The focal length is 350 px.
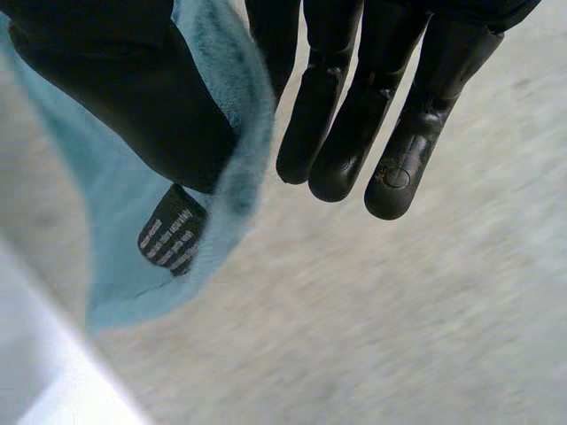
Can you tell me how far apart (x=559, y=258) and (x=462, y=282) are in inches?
6.89

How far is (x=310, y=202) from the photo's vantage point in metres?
0.568

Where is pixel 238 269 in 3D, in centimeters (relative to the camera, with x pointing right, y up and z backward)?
(-6.7, -9.7, -56.6)

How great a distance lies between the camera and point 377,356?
0.591 meters

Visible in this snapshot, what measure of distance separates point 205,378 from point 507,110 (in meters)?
0.667

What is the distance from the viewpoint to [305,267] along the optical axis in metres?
0.574

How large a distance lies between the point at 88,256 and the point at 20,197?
13.5 cm

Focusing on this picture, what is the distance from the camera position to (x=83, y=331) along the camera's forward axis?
55.1 cm

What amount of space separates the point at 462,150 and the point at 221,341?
1.658ft

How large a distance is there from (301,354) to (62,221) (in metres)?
0.439

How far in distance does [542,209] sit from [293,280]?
441 mm

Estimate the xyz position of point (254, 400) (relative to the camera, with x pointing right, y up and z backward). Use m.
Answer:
(-0.043, -0.320, -0.580)

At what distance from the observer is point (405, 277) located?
585 mm

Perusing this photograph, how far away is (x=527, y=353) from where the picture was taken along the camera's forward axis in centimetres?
60.7

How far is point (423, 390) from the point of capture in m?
0.601

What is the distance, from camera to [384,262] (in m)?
0.581

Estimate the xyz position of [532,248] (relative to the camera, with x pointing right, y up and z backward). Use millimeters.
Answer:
(433, -66, -593)

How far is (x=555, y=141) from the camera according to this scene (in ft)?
1.906
